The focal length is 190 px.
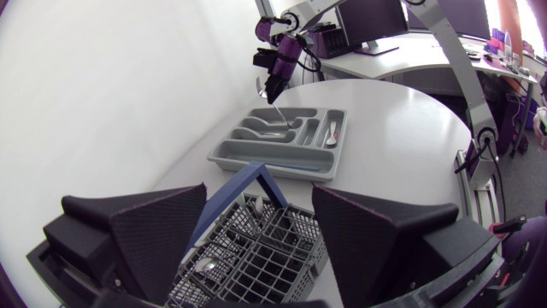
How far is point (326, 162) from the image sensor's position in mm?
451

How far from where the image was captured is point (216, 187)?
1.689 ft

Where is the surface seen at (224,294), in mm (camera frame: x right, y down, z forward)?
(-47, 177, 166)

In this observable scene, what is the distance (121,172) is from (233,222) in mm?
522

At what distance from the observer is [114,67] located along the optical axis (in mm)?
470

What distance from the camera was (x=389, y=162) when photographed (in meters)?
0.39

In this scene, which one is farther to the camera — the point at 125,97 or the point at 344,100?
the point at 344,100

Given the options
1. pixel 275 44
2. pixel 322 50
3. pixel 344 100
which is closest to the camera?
pixel 275 44

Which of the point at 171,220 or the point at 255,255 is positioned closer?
the point at 171,220

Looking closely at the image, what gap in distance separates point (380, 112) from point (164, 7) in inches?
35.85

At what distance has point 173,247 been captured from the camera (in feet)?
0.21

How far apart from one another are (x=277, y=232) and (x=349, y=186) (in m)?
0.23

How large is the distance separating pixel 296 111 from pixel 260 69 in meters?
0.62

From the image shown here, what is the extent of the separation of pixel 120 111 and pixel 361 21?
133.5 cm

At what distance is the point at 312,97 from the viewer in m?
0.79

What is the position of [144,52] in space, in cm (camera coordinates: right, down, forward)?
(-44.1, -31.8, 55.6)

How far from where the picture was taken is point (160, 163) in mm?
654

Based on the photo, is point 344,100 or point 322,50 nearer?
point 344,100

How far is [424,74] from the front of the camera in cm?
151.4

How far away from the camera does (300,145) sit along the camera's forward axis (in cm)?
51.1

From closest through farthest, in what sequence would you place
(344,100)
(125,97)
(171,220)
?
(171,220), (125,97), (344,100)

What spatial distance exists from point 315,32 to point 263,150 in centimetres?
101.4

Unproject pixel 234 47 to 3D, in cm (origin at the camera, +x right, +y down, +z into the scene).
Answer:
(-16.5, -49.1, 94.2)
